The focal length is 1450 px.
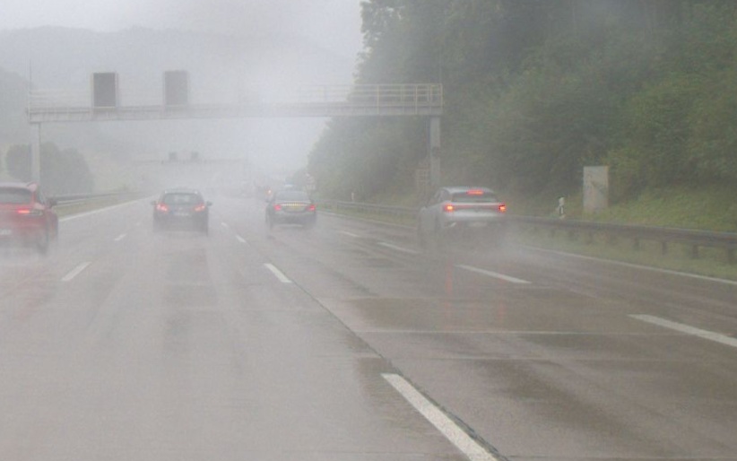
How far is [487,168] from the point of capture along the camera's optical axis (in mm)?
63376

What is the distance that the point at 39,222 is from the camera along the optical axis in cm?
2980

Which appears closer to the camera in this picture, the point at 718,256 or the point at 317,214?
the point at 718,256

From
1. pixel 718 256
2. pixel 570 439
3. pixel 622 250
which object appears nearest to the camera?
pixel 570 439

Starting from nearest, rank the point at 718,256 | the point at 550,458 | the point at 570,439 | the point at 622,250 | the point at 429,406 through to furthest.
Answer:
the point at 550,458 < the point at 570,439 < the point at 429,406 < the point at 718,256 < the point at 622,250

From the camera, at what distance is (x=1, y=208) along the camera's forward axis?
96.3 ft

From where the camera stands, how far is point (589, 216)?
164 ft

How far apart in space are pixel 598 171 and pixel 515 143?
6.55 m

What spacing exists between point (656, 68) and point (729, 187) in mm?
2545

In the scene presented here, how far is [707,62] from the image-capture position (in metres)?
28.4

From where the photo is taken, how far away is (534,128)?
58.4m

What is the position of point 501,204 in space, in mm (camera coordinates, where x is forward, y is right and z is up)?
(37930, 3397, 658)

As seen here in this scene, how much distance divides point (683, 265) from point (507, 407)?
20.1m

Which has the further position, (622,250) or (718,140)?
(622,250)

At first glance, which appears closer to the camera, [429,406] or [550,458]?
[550,458]

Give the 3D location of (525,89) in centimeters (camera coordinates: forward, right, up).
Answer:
(5781, 615, 532)

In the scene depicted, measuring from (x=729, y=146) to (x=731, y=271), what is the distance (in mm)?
2355

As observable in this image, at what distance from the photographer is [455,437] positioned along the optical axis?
30.8 feet

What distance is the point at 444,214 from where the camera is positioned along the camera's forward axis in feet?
125

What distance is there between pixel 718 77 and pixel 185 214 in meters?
20.3

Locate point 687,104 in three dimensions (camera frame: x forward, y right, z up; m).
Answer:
(28.48, 6.06, 2.32)

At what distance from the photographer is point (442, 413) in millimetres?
10320

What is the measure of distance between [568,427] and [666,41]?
784 inches
